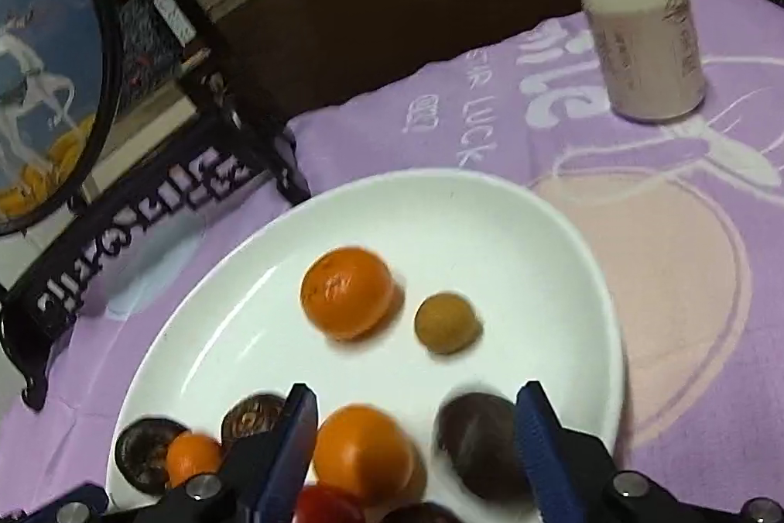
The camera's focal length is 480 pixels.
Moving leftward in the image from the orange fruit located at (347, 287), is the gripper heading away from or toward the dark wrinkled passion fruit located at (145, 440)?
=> toward
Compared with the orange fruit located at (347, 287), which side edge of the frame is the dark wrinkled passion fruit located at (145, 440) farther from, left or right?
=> right
